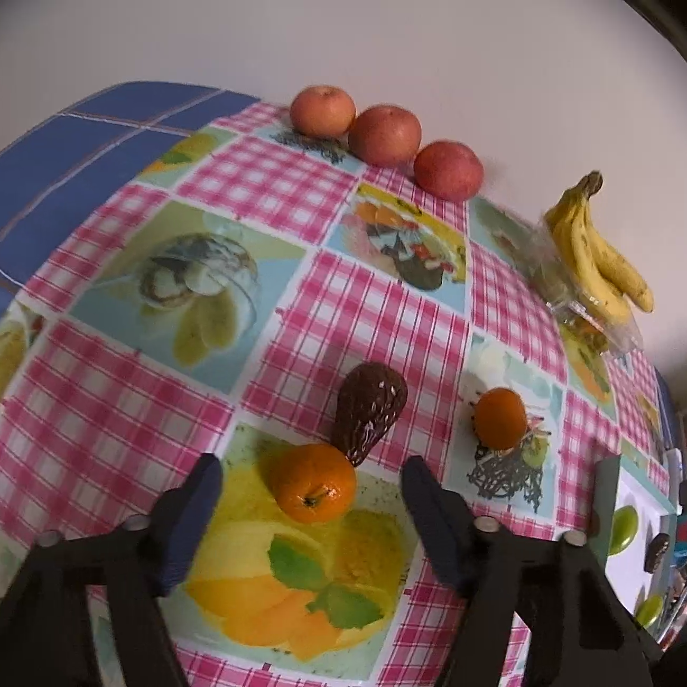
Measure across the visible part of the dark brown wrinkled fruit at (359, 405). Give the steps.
Real size ≈ 3.0 cm
Edge pixels: (340, 389), (388, 429)
Apparent size = sqrt((388 - 340)^2 + (429 - 389)^2) = 62 px
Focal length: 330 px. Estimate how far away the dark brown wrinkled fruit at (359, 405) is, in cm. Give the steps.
Depth = focal length * real size / apparent size = 330 * 3.0 / 62 = 16.0 cm
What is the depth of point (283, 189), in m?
0.229
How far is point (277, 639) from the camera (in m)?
0.116
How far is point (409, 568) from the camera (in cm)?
14.5
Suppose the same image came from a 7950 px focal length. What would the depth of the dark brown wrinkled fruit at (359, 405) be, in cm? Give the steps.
Depth = focal length * real size / apparent size = 7950 * 3.0 / 62 = 384.7 cm
